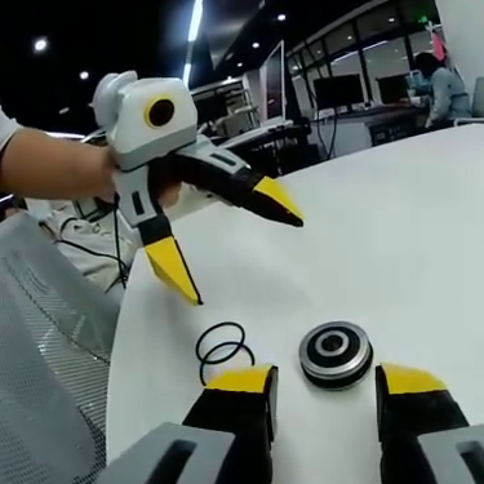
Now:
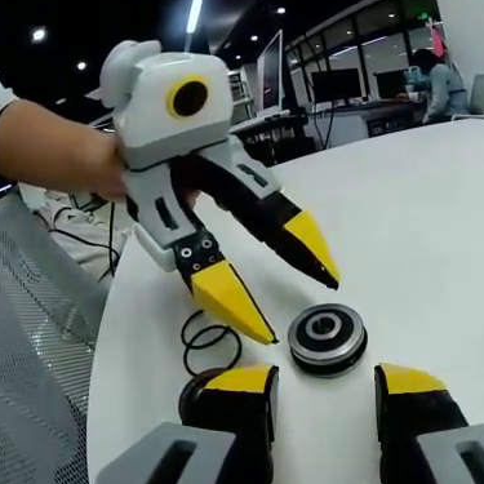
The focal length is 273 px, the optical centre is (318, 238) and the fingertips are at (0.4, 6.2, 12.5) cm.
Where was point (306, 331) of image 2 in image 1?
[316, 348]
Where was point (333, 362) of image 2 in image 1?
[341, 377]
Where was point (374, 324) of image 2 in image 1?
[375, 325]
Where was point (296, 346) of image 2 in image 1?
[306, 362]
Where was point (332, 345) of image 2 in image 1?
[340, 361]
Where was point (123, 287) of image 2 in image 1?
[134, 299]
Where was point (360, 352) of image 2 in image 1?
[366, 367]
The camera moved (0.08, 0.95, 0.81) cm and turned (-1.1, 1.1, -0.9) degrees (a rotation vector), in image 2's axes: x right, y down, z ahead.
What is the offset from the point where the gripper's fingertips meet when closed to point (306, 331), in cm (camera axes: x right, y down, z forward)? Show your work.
Match in image 1: (316, 348)
Lens distortion: too large to triangulate
Depth by eye ~ 14.1 cm
Right of the camera ~ -0.7 cm
Down from the camera ~ 5.0 cm
Offset = (right, down, depth) - fingertips = (-0.7, 5.0, 14.1) - (0.4, 6.2, 12.5) = (-1.1, -1.2, 1.6) cm
Between the fingers? no
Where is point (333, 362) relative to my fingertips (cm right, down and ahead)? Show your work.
Match in image 1: (341, 377)
Lens distortion: too large to triangulate
Depth by eye ~ 12.6 cm
Right of the camera ~ 0.7 cm
Down from the camera ~ 6.2 cm
Offset = (right, down, depth) - fingertips = (0.7, 6.2, 12.6) - (0.4, 6.2, 12.5) = (0.3, 0.0, 0.1) cm
Between the fingers? yes
